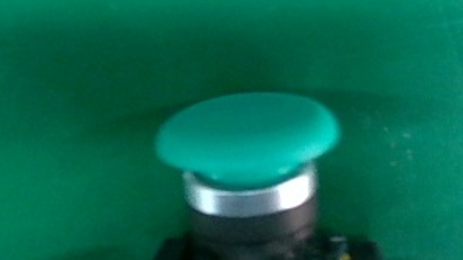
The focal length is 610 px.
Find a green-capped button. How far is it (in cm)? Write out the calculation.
Position in the image: (247, 140)
Endpoints: (157, 152), (338, 129)
Apparent size = √((338 − 157)² + (152 − 129)²) = 182 px
Actual size ≈ 4.1 cm
Depth = focal length × actual size ÷ apparent size = 610 × 4.1 ÷ 182 = 13.7 cm
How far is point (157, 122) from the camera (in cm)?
14.9
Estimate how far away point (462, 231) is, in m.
0.155
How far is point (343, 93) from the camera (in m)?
0.148
